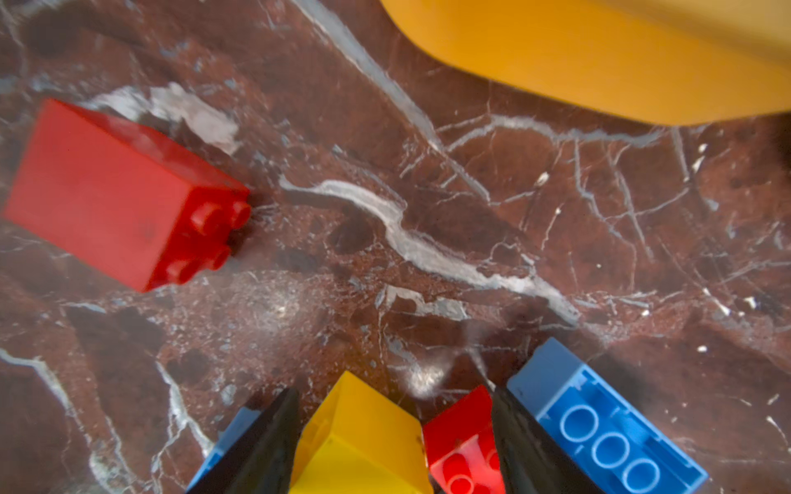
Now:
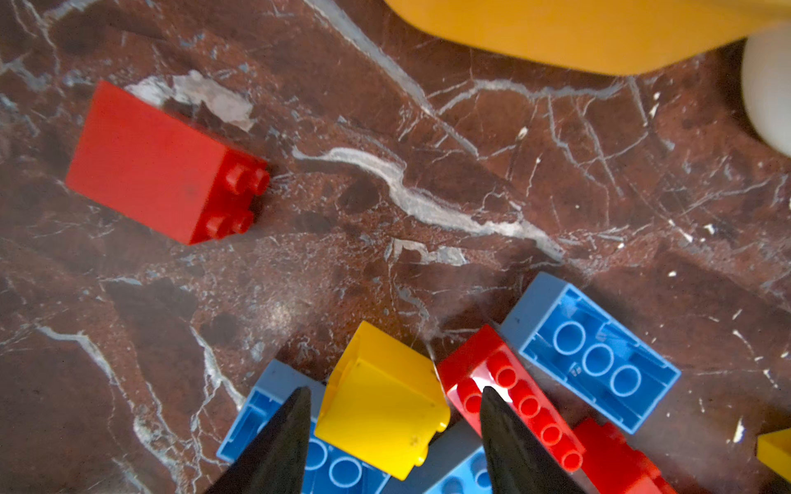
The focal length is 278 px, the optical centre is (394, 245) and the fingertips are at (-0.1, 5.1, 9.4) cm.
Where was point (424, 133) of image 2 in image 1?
[429, 171]
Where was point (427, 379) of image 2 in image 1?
[409, 452]
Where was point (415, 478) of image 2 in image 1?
out of view
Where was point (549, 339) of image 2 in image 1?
[556, 422]
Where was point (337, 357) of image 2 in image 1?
[314, 408]
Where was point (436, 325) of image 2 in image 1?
[428, 383]
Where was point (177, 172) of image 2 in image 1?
[132, 210]
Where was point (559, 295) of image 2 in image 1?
[571, 377]
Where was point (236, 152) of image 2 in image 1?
[204, 189]
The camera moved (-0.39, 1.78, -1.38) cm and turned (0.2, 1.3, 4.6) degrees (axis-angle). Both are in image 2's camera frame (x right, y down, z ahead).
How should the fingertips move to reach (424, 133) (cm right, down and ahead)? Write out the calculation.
Match in image 1: (429, 171)
Lens distortion: small, but non-square pixels can throw off triangulation
Depth ≈ 11.6 cm
Right of the camera ≈ 1.3 cm
Down from the camera ≈ -4.4 cm
From the fingertips = (right, down, depth) - fingertips = (1.3, -4.4, 11.6) - (-0.1, 5.1, 9.4) = (1.4, -9.5, 2.2) cm
Between the fingers? no
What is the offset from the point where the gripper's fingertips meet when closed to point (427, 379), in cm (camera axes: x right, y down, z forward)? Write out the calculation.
Match in image 1: (409, 452)
Lens distortion: small
Corrected for the turn = (409, 452) rotated by (-0.2, -1.3, -4.6) degrees = (419, 452)
Parallax in y = 452 - 379 = 73 px
Pixels from centre = 452 - 245 = 207 px
Depth = (focal length × move down - pixels from centre × move ahead) / parallax = (278 × 1.78 - 207 × (-1.38)) / 73 = (494.84 - (-285.66)) / 73 = 780.5 / 73 = 10.7 cm
Right of the camera ≈ 1.3 cm
Down from the camera ≈ 4.8 cm
From the fingertips = (right, down, depth) - fingertips = (1.3, 4.8, 10.7) - (-0.1, 5.1, 9.4) = (1.4, -0.3, 1.3) cm
Between the fingers? maybe
